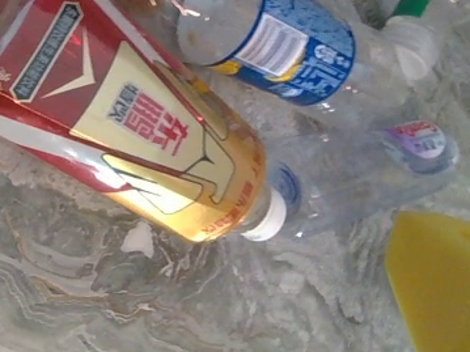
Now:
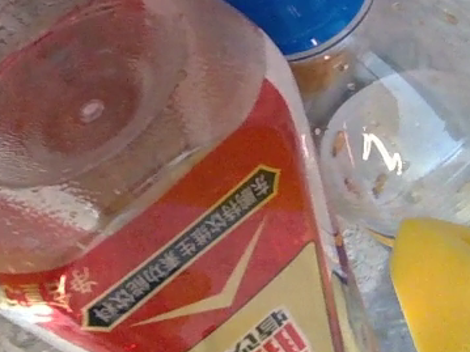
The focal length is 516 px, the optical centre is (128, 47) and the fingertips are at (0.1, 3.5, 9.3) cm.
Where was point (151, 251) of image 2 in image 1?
[30, 54]
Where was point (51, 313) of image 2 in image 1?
out of view
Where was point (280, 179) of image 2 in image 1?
[81, 7]
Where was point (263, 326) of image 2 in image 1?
[124, 95]
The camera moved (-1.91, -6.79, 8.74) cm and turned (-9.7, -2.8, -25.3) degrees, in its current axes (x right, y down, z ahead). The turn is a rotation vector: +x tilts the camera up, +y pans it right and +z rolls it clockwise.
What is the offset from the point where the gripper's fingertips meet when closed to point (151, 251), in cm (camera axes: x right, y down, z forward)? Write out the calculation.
Same point in image 1: (30, 54)
Lens distortion: small
With the camera's turn undone = (30, 54) rotated by (9.7, 2.8, 25.3) degrees = (79, -69)
Disparity in y = -69 - 251 = -320 px
Pixels from centre = -69 - 47 = -116 px
Depth = (focal length * move down - pixels from centre * move ahead) / disparity = (516 * (-6.79) - (-116) * 8.74) / (-320) = (-3503.64 - (-1013.84)) / (-320) = -2489.8 / (-320) = 7.8 cm
Right of the camera = (x - centre x) * depth / focal length = (151 - 128) * 7.8 / 516 = 0.3 cm
Down from the camera = (y - centre y) * depth / focal length = (251 - 47) * 7.8 / 516 = 3.1 cm
Offset = (right, down, depth) - fingertips = (0.3, 3.1, 7.8) - (0.1, 3.5, 9.3) = (0.2, -0.4, -1.5) cm
Between the fingers? maybe
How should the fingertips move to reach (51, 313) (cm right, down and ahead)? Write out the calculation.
Same point in image 1: out of view, so can't triangulate
Depth by eye ~ 7.6 cm
Right of the camera = (x - centre x) * depth / focal length = (51 - 128) * 7.6 / 516 = -1.1 cm
Down from the camera = (y - centre y) * depth / focal length = (313 - 47) * 7.6 / 516 = 3.9 cm
Offset = (right, down, depth) - fingertips = (-1.1, 3.9, 7.6) - (0.1, 3.5, 9.3) = (-1.2, 0.4, -1.7) cm
Between the fingers? yes
